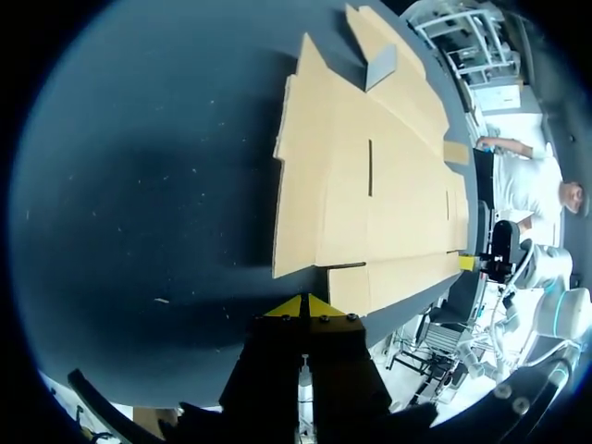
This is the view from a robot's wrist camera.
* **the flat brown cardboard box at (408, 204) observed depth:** 16.6 cm
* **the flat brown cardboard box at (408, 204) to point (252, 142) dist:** 14.9 cm
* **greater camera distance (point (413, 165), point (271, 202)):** point (413, 165)
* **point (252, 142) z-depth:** 8.6 cm
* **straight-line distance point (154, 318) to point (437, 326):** 205.1 cm
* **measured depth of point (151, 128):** 5.9 cm
